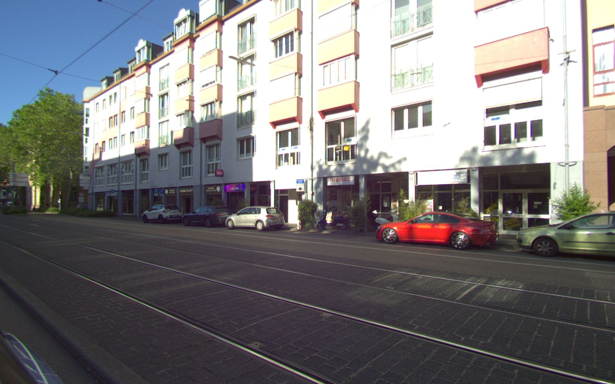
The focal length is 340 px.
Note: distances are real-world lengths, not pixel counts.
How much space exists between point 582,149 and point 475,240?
506cm

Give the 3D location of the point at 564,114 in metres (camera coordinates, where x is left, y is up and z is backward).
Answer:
(-9.56, 2.81, -12.75)

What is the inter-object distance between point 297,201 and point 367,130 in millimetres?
8962

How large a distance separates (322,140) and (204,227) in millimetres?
10043

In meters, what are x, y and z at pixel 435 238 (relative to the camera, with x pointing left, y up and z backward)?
(-4.90, -1.75, -12.98)

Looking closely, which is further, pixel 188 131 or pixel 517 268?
pixel 188 131

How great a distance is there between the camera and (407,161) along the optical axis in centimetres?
1659

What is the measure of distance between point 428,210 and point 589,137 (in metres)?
7.98

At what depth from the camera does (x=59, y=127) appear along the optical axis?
5328 cm

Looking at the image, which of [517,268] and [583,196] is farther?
[583,196]

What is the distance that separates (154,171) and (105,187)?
12951 millimetres

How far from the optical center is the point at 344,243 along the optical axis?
17744mm

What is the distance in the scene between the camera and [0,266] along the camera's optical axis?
9.32 m

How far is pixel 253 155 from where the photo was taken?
23.7m

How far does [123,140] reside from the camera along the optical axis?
39.0m

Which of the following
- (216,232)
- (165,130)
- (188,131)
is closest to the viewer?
(216,232)

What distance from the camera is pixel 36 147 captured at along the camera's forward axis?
45.7 meters

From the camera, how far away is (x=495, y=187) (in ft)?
65.4

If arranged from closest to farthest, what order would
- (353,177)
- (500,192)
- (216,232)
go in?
(353,177) < (500,192) < (216,232)

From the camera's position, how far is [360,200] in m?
21.7

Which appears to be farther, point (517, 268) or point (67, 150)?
point (67, 150)

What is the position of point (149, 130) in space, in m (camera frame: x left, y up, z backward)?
(16.46, 6.18, -34.65)

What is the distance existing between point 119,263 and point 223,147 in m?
17.5
